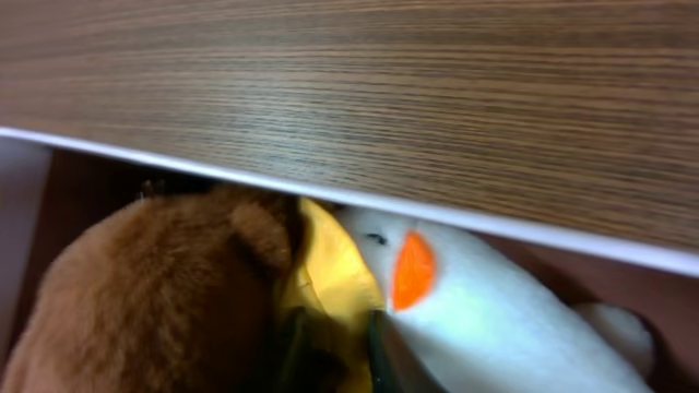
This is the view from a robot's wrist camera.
I need to move sideways to line up with the white toy @ x=498, y=340, and the move is 0.032 m to the right.
